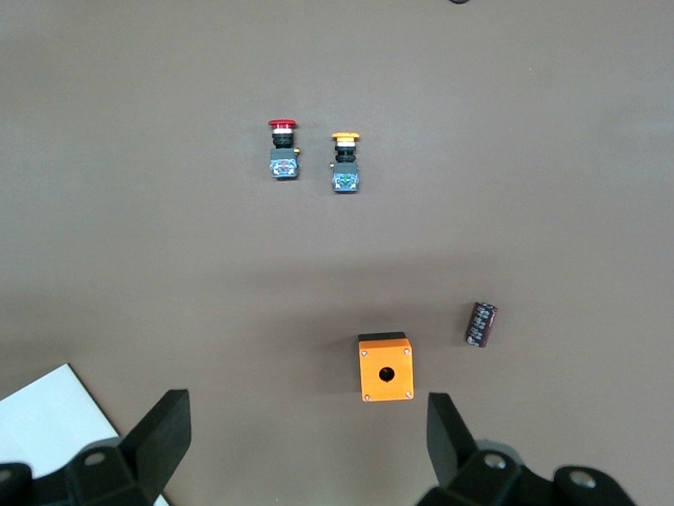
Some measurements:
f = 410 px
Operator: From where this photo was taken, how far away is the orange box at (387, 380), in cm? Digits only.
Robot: 57.1
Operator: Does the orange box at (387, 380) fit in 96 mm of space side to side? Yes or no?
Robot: yes
